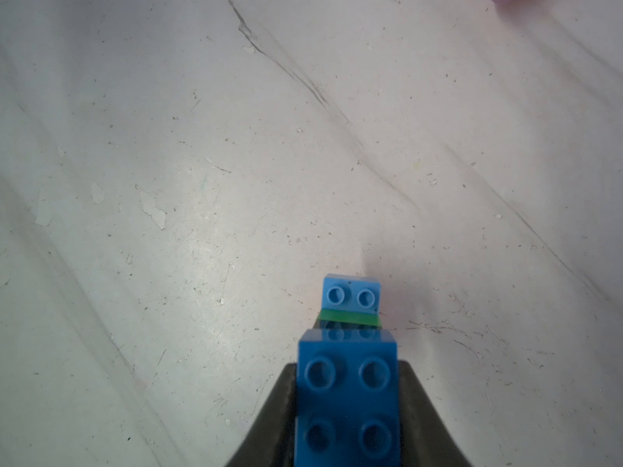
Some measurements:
Looking through the camera, the top blue brick at (350, 293) is about 13 cm away.
